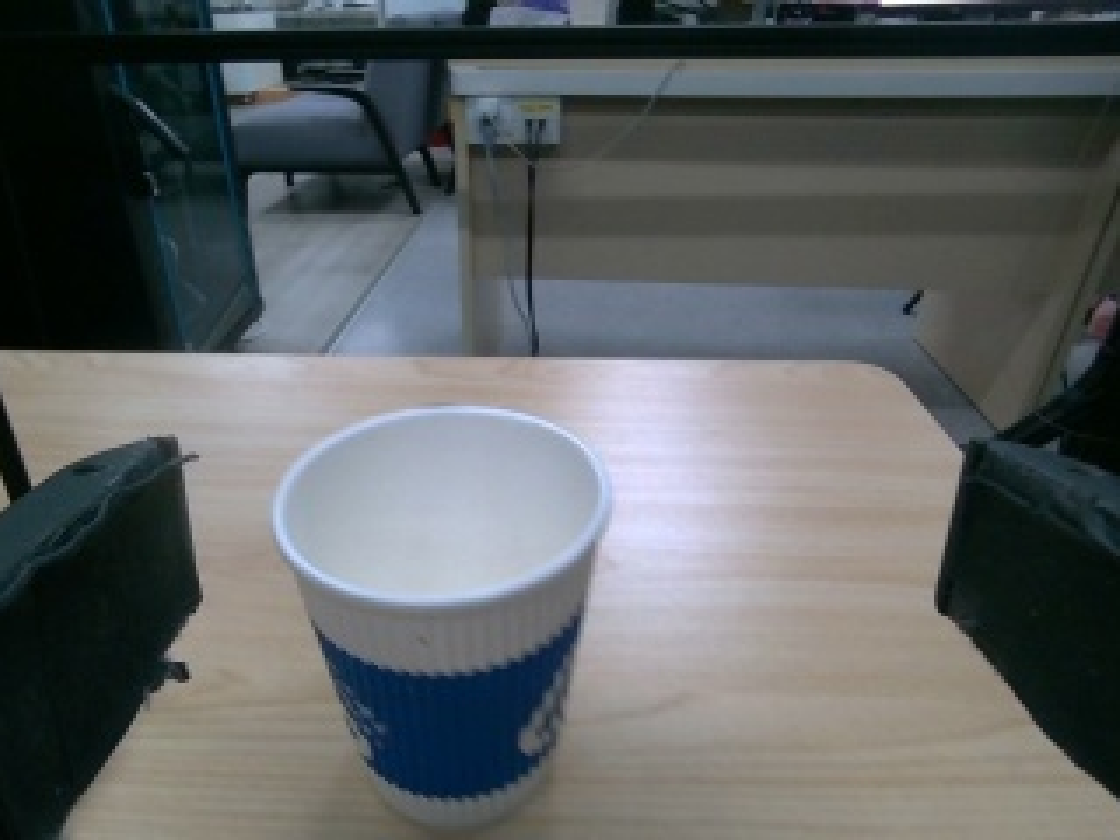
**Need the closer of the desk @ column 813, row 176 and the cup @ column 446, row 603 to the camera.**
the cup

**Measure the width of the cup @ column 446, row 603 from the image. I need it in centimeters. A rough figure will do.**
7 cm

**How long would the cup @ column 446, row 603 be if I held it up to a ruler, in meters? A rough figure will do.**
0.10 m

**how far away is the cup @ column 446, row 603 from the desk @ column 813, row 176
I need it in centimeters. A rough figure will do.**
145 cm

